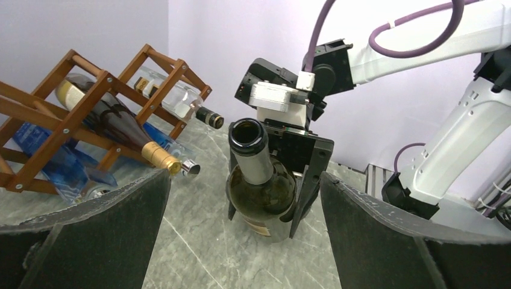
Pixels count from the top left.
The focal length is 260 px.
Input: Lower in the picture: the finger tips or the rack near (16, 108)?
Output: the finger tips
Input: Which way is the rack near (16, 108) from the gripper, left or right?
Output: left
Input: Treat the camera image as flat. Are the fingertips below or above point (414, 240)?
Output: above
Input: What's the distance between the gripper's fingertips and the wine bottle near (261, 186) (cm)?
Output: 10.3
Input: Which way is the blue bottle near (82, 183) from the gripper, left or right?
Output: left
